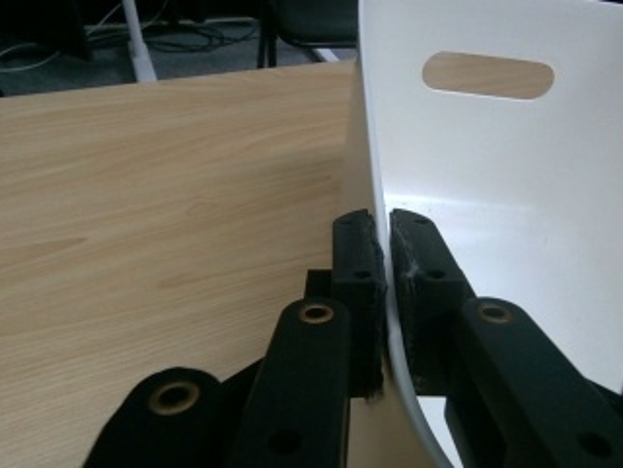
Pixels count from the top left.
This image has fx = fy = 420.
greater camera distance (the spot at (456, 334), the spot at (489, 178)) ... the spot at (489, 178)
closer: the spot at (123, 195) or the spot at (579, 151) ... the spot at (579, 151)
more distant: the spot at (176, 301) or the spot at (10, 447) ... the spot at (176, 301)
